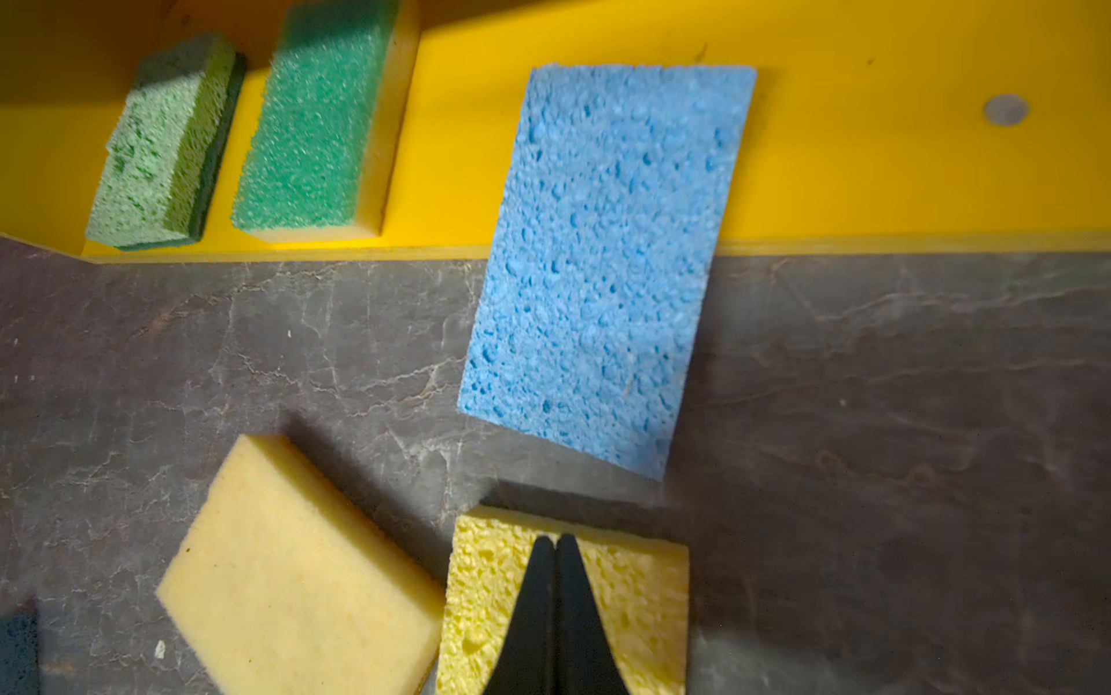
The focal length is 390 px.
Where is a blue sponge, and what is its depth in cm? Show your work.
Location: (626, 146)
Edge pixels: (558, 442), (645, 68)
Size in pixels = sqrt((645 - 558)**2 + (442 - 68)**2) = 384 px
True size ~ 11.9 cm
Depth = focal length * true size / size in pixels = 390 * 11.9 / 384 = 12.1 cm
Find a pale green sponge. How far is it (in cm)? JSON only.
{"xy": [168, 141], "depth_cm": 20.7}
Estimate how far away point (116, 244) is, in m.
0.223
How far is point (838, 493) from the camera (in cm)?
11.5
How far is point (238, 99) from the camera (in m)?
0.229
